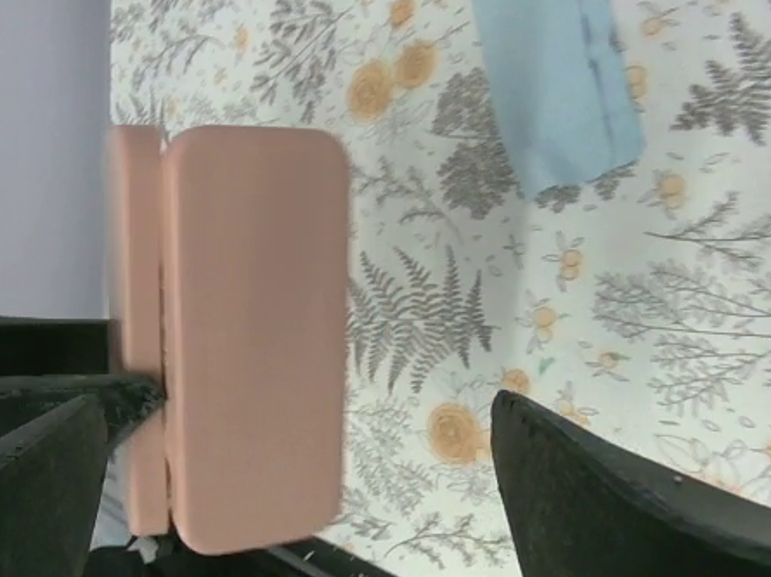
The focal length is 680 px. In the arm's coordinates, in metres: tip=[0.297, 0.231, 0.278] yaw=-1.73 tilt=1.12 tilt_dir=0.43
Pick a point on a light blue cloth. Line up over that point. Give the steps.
Light blue cloth: at (558, 59)
Going straight down, the gripper lands at: (712, 355)
Error right in the picture ~ -0.073 m
Error up in the picture ~ 0.159 m
Picture right, in the arm's axes = (cos(yaw), sin(yaw)) = (cos(-1.73), sin(-1.73)) = (-0.159, -0.987)
Picture up, in the arm's axes = (-sin(yaw), cos(yaw)) = (0.987, -0.159)
Move = error right * picture right + error up * picture up = -0.073 * (-0.159, -0.987) + 0.159 * (0.987, -0.159) = (0.169, 0.047) m
Goal = tip + move = (0.297, 0.231) + (0.169, 0.047) = (0.466, 0.278) m
Distance to move = sqrt(0.169**2 + 0.047**2) = 0.175 m
Lined up to begin with (within 0.02 m)? 0.175 >= 0.02, so no
